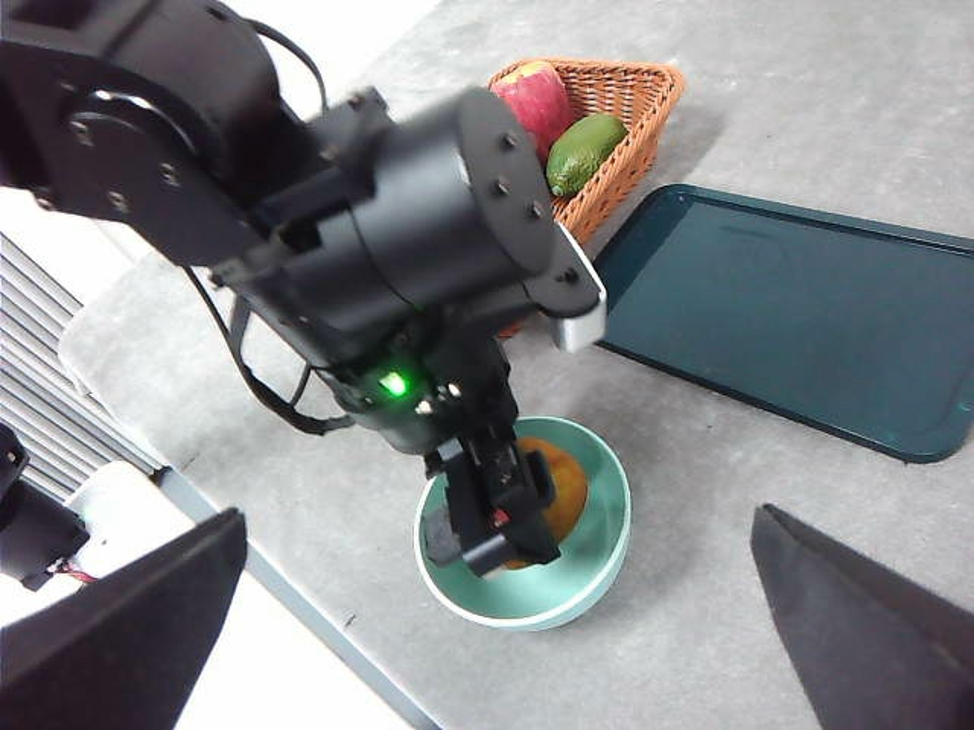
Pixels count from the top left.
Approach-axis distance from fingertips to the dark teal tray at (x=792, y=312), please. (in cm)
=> About 32.2 cm
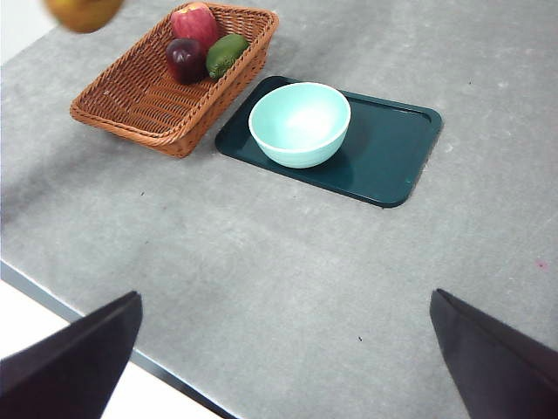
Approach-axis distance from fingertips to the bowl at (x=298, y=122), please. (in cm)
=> About 40.7 cm
